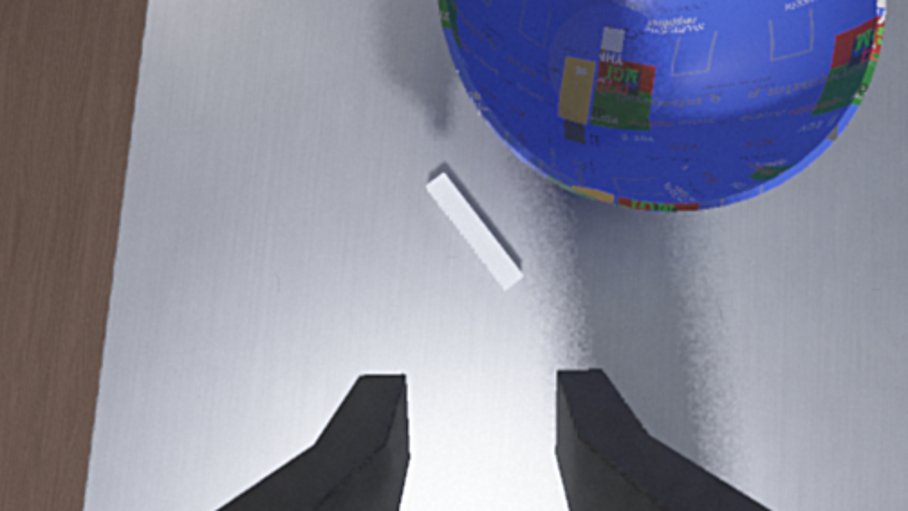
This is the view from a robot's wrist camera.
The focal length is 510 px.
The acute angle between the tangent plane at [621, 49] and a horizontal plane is 0°.
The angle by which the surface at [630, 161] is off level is 46°.
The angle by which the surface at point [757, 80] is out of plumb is 41°.
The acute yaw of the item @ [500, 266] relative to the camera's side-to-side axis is 53°.
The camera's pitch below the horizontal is 87°.
